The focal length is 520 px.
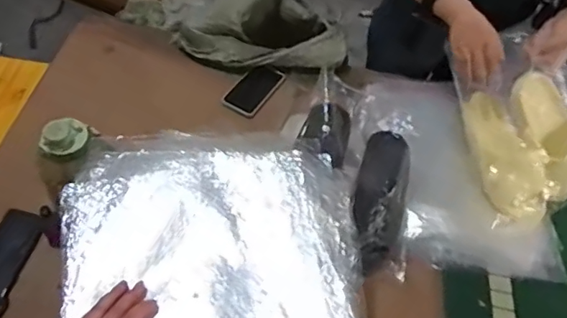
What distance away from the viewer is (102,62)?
1.099 m

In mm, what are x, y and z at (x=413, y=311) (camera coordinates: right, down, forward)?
(224, 264, 944)

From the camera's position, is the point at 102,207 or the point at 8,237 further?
the point at 8,237

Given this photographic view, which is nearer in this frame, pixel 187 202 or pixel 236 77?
pixel 187 202

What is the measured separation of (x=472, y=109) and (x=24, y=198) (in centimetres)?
90.5

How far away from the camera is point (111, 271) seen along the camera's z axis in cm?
64.7

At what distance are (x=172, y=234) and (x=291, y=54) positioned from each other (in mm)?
701

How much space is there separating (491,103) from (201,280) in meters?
0.767

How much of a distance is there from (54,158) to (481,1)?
93.1 centimetres

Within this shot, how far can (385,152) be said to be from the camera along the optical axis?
3.387 feet

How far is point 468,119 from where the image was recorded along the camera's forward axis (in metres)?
1.100

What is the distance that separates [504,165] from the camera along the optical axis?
106.3 centimetres

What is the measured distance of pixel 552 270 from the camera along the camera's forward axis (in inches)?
41.02

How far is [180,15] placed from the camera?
1422mm

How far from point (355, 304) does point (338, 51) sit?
2.508 ft

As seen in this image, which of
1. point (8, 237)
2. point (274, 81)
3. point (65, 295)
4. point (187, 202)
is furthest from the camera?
point (274, 81)

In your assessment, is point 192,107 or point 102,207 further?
point 192,107

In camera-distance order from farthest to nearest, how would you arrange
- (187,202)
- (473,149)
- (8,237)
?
1. (473,149)
2. (8,237)
3. (187,202)

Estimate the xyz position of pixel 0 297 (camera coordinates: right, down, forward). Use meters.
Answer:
(-0.479, 0.235, 0.860)

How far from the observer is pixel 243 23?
132.9 centimetres

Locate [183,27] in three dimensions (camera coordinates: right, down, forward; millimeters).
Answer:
(-259, -340, 1313)

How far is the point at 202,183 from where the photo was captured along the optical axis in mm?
726

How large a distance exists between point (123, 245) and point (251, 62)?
68.8cm
